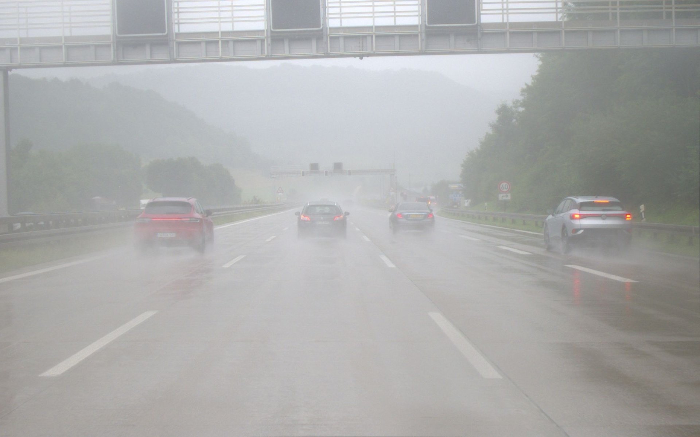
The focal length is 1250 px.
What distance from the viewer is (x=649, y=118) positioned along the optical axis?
53947 millimetres

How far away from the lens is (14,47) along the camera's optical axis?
110 feet

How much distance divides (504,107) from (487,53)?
150cm

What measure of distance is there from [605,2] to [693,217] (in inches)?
775

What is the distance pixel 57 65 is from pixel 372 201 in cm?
926

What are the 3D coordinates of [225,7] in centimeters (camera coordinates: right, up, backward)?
(-328, 553, -3361)

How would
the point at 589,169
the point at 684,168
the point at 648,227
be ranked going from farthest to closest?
the point at 589,169 → the point at 684,168 → the point at 648,227

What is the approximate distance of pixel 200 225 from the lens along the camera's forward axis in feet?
110

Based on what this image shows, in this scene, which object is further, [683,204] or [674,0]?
[683,204]

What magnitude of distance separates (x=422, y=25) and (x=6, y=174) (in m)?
12.0

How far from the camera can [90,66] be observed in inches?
1327

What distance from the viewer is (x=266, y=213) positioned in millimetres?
33210

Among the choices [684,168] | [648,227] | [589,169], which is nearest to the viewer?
[648,227]

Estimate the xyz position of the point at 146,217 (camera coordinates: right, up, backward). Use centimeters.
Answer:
(-538, -8, -3331)

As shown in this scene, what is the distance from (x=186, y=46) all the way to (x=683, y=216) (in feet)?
85.2

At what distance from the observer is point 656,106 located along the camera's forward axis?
2112 inches

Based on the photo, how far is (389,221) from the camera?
3375 centimetres

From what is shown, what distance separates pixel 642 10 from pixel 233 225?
12.7 meters

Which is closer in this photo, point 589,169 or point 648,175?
point 648,175

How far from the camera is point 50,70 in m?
33.2

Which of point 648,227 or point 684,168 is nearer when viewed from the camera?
point 648,227

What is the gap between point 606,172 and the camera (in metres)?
62.6

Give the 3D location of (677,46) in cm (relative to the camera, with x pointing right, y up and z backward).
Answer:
(892, 449, -3376)
